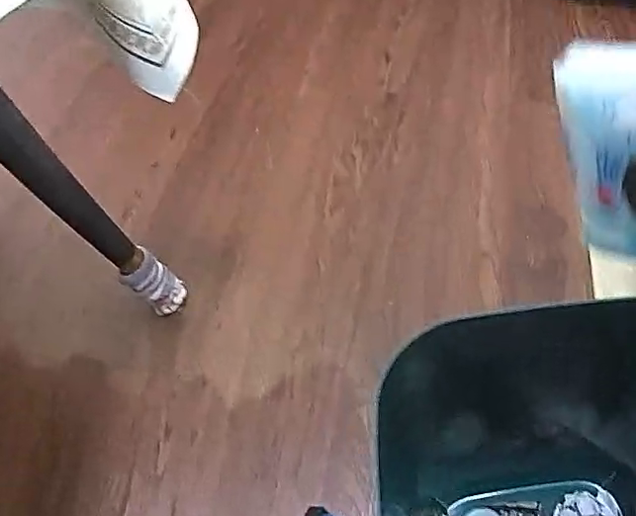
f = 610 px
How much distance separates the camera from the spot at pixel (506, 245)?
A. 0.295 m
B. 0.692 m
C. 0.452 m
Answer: B
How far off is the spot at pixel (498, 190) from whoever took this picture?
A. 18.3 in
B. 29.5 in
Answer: B
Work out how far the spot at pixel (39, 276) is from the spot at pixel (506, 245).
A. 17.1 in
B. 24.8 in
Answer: B
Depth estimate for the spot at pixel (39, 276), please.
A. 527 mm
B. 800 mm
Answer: B
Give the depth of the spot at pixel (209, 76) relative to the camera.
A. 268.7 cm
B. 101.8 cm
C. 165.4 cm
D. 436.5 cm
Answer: B
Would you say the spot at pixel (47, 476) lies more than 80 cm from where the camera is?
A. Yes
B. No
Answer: B
